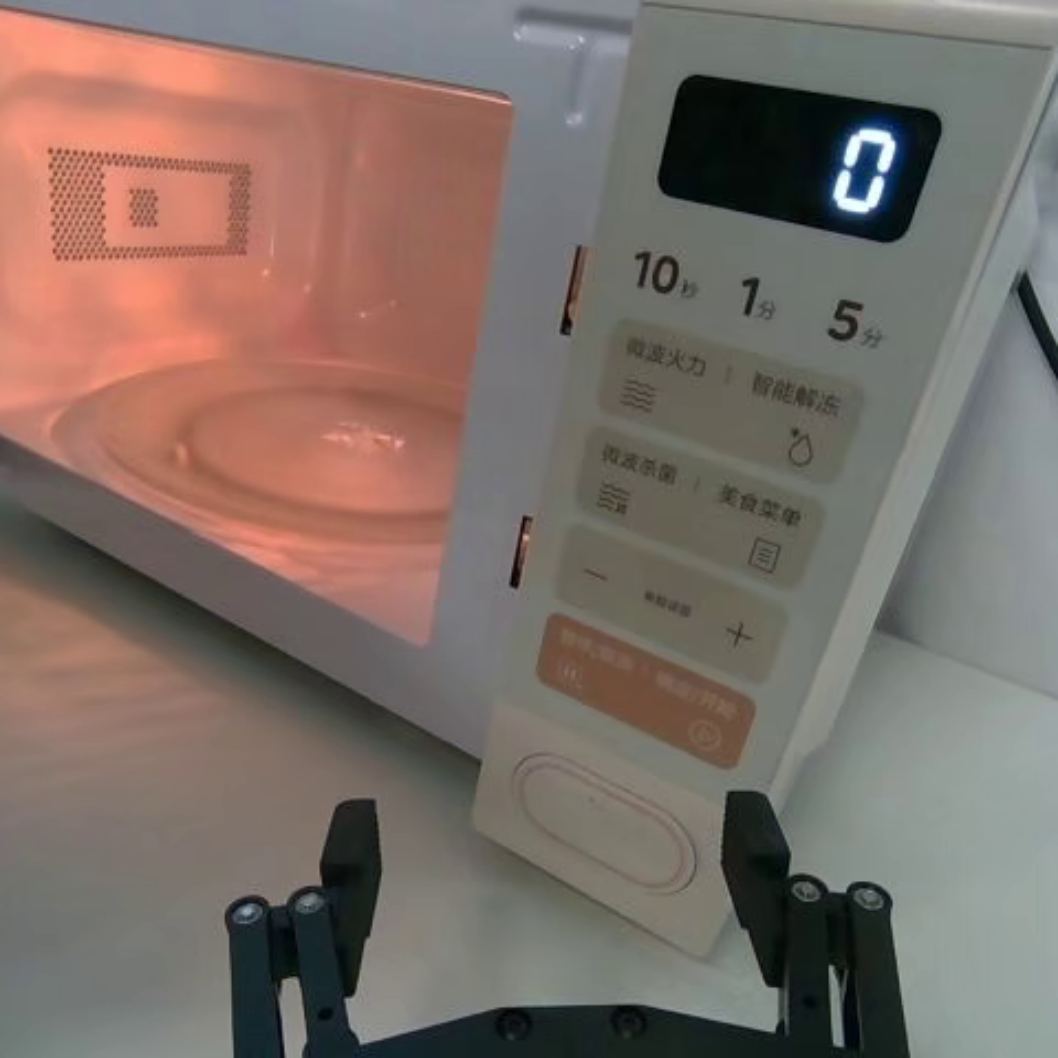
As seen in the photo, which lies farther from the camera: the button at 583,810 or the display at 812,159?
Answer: The button
